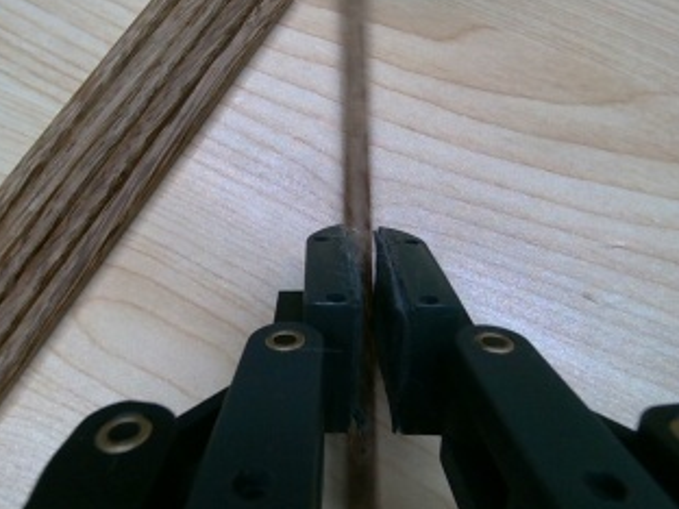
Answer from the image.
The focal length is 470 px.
Question: which one closer to camera, the point at x=664, y=83 or the point at x=636, y=379?
Answer: Looks like the point at x=636, y=379.

Question: From where the camera is, is the point at x=445, y=296 the more distant one compared to the point at x=584, y=70? Answer yes or no.
Answer: No.

Question: Camera distance of the point at x=562, y=177? [centimetres]
Answer: Somewhere near 12.9 cm.

Question: Which one's nearer, the point at x=653, y=383 or the point at x=623, y=170?
Answer: The point at x=653, y=383, I think.

Question: Please compute the straight-line distance between the point at x=584, y=70 and the point at x=562, y=177. [centimetres]
Answer: It's about 3.9 cm.

